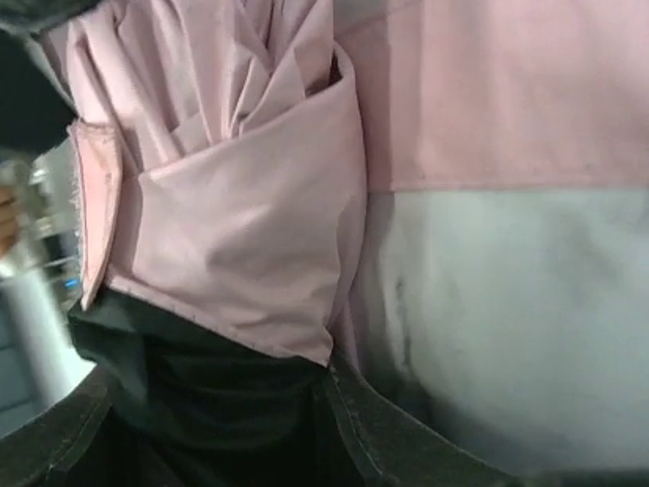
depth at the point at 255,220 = 4 in
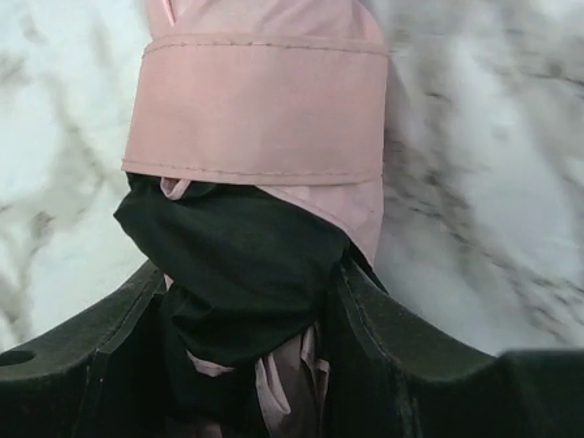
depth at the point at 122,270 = 8 in
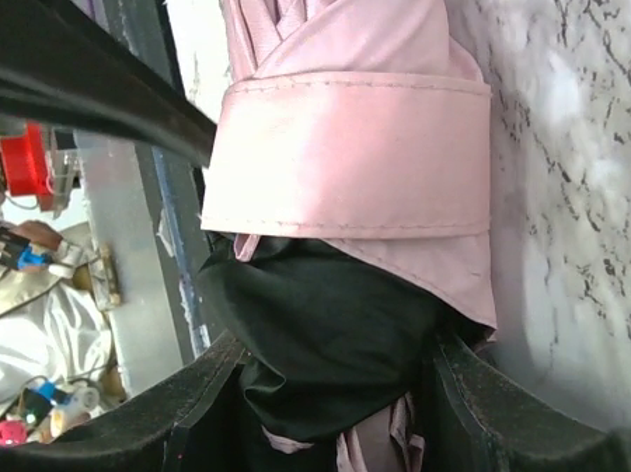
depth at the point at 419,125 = 4 in
